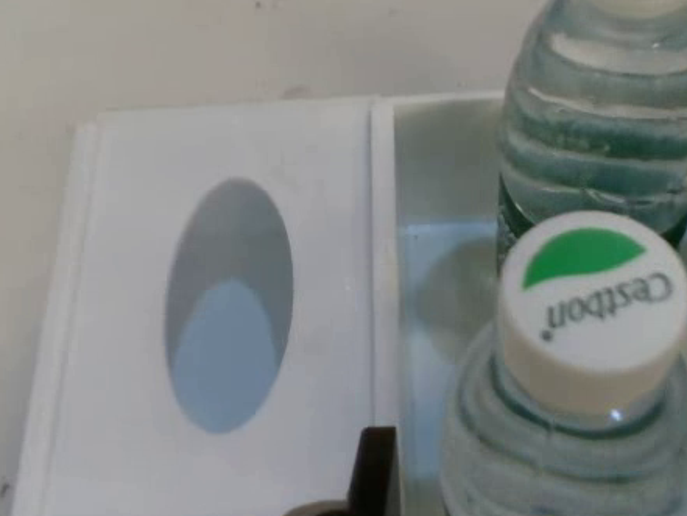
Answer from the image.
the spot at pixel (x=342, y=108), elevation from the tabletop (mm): 79
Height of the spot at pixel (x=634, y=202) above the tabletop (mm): 113
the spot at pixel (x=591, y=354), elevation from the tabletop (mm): 190
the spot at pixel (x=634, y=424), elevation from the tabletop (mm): 163
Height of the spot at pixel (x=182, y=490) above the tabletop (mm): 78
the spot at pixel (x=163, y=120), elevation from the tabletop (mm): 78
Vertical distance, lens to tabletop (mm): 325
